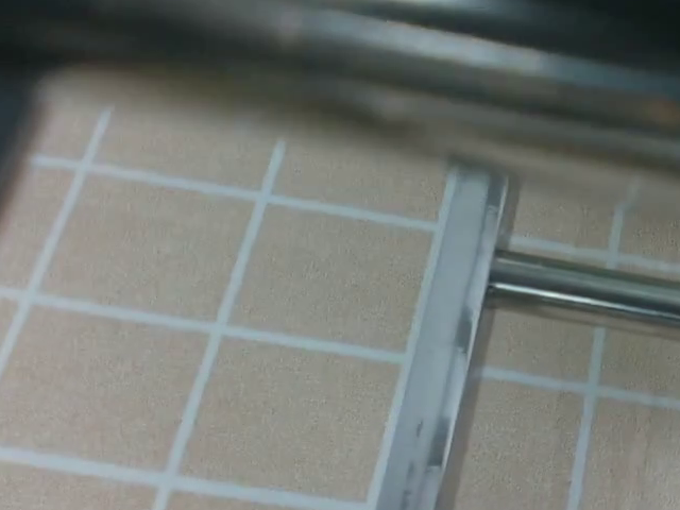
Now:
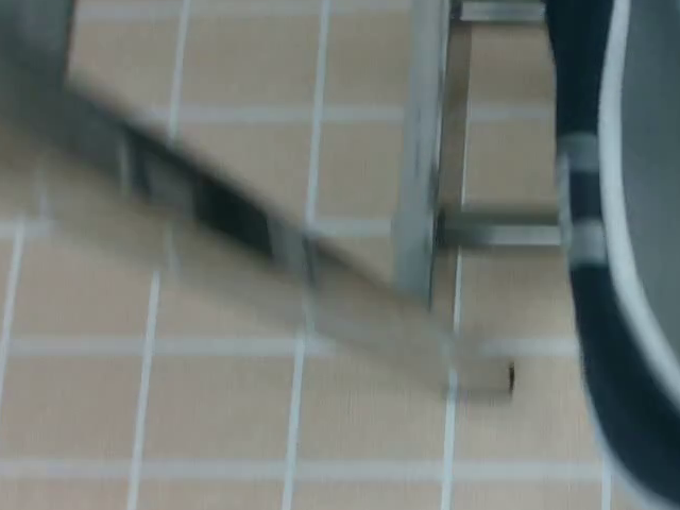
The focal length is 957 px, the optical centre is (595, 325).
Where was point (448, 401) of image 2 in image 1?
out of view
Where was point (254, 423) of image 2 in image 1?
out of view
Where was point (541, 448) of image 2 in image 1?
out of view
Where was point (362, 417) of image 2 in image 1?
out of view
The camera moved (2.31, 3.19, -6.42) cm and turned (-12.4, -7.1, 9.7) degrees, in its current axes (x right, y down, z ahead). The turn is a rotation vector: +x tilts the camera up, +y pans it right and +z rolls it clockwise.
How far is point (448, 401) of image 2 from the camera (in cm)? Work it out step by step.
In image 1: out of view, so can't triangulate
Depth ~ 29.6 cm
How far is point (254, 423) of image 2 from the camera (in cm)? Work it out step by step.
In image 1: out of view, so can't triangulate
Depth ~ 29.9 cm
